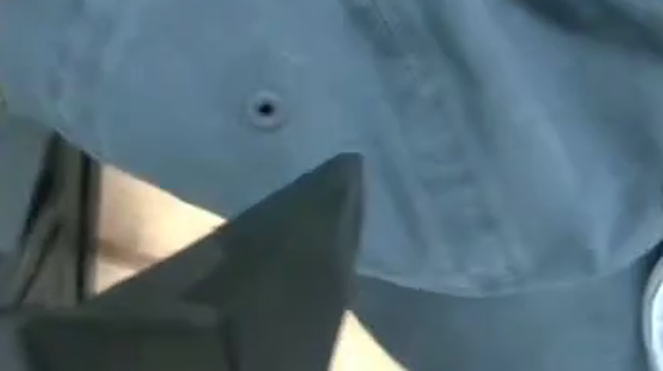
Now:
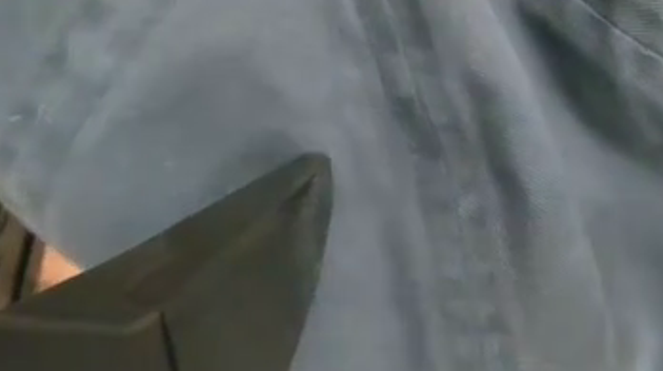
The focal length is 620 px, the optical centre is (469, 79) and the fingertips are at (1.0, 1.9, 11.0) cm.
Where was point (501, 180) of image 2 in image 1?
[454, 60]
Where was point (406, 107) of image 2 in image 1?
[364, 16]
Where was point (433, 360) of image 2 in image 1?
[420, 215]
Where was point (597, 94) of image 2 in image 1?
out of view
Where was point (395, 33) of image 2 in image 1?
out of view
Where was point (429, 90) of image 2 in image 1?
out of view
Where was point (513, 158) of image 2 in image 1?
[462, 40]
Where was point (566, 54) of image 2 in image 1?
out of view
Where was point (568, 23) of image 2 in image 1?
out of view
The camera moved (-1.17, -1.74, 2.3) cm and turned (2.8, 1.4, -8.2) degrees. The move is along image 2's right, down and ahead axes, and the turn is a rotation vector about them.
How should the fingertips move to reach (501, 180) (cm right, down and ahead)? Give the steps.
Same point in image 1: (454, 60)
Lens distortion: small
Corrected for the turn = (454, 60) rotated by (-2.8, -1.4, 8.2) degrees = (440, 87)
Disparity in y = 87 - 180 = -93 px
Pixels from centre = 87 - 79 = 8 px
Depth = (focal length * move down - pixels from centre * move ahead) / disparity = (620 * (-1.74) - 8 * 2.3) / (-93) = (-1078.8 - 18.4) / (-93) = -1097.2 / (-93) = 11.8 cm
Right of the camera = (x - centre x) * depth / focal length = (501 - 469) * 11.8 / 620 = 0.6 cm
Down from the camera = (y - centre y) * depth / focal length = (180 - 79) * 11.8 / 620 = 1.9 cm
Offset = (right, down, depth) - fingertips = (0.6, 1.9, 11.8) - (1.0, 1.9, 11.0) = (-0.4, 0.0, 0.8) cm
Would the fingertips close on that exact spot? maybe
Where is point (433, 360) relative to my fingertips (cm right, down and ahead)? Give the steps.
Same point in image 1: (420, 215)
Lens distortion: small
Corrected for the turn = (420, 215) rotated by (-2.8, -1.4, 8.2) degrees = (383, 238)
Disparity in y = 238 - 360 = -122 px
Pixels from centre = 238 - 79 = 159 px
Depth = (focal length * move down - pixels from centre * move ahead) / disparity = (620 * (-1.74) - 159 * 2.3) / (-122) = (-1078.8 - 365.7) / (-122) = -1444.5 / (-122) = 11.8 cm
Right of the camera = (x - centre x) * depth / focal length = (433 - 469) * 11.8 / 620 = -0.7 cm
Down from the camera = (y - centre y) * depth / focal length = (360 - 79) * 11.8 / 620 = 5.3 cm
Offset = (right, down, depth) - fingertips = (-0.7, 5.3, 11.8) - (1.0, 1.9, 11.0) = (-1.7, 3.4, 0.8) cm
Would the fingertips close on that exact spot? no
